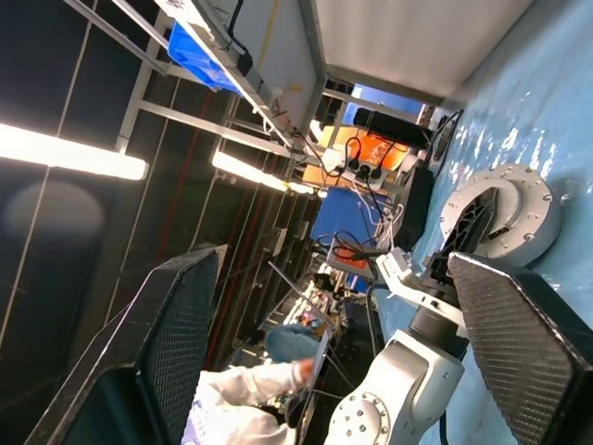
true distance the puck located at (504, 214) to pixel (543, 335)	24.9 centimeters
pixel (547, 130) distance to camera	36.0 centimeters
3D dist pixel (454, 265) to pixel (195, 348)	7.3 centimeters
depth of pixel (195, 348)	8.4 centimeters
